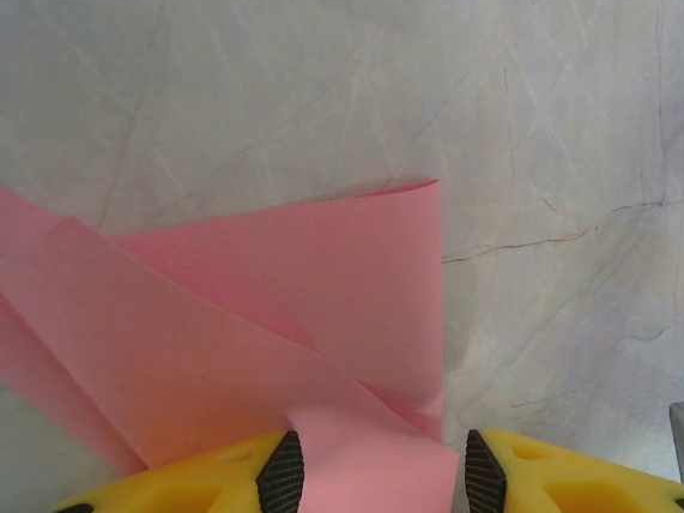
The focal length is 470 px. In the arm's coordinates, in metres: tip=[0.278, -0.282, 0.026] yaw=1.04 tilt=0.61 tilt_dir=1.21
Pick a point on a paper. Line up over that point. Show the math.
Paper: pixel (300, 297)
Where the gripper would land: (356, 428)
Error right in the image ≈ -0.011 m
Error up in the image ≈ 0.033 m
Image right, in the arm's axes = (cos(yaw), sin(yaw)) = (cos(1.04), sin(1.04)) = (0.506, 0.862)
Image up, in the arm's axes = (-sin(yaw), cos(yaw)) = (-0.862, 0.506)
Move = error right × image right + error up × image up = -0.011 × (0.506, 0.862) + 0.033 × (-0.862, 0.506) = (-0.034, 0.007) m
Target = tip + move = (0.278, -0.282) + (-0.034, 0.007) = (0.244, -0.275) m
Length of the move = √((-0.034)² + 0.007²) = 0.035 m
Lined up to begin with (within 0.02 m)? 0.035 ≥ 0.02, so no
